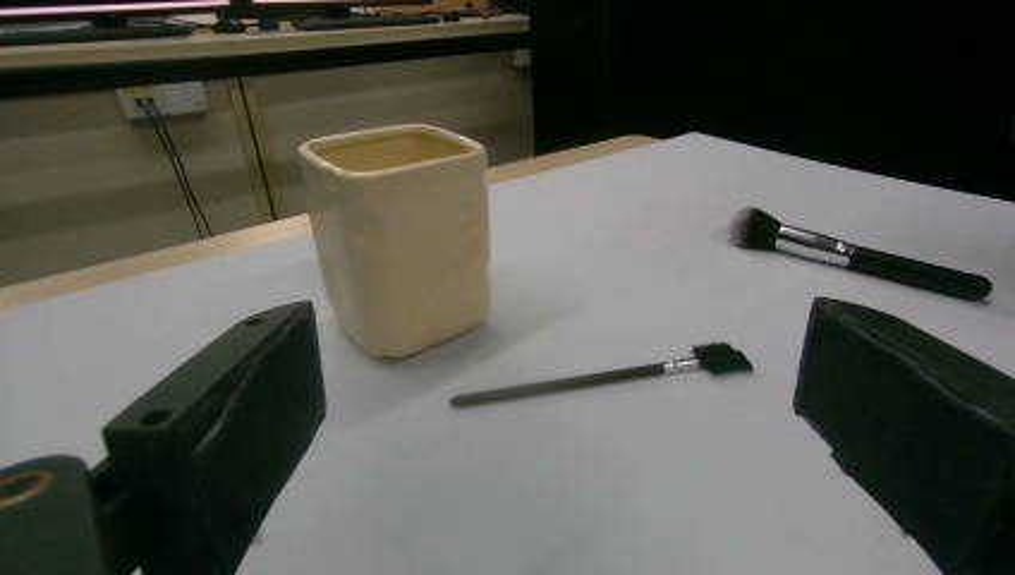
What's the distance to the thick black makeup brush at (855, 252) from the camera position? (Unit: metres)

0.369

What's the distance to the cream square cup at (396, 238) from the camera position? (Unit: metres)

0.248

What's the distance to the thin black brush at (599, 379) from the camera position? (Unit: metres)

0.274

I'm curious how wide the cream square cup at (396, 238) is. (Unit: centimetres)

9.4

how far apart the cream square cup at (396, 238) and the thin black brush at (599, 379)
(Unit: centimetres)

12.7

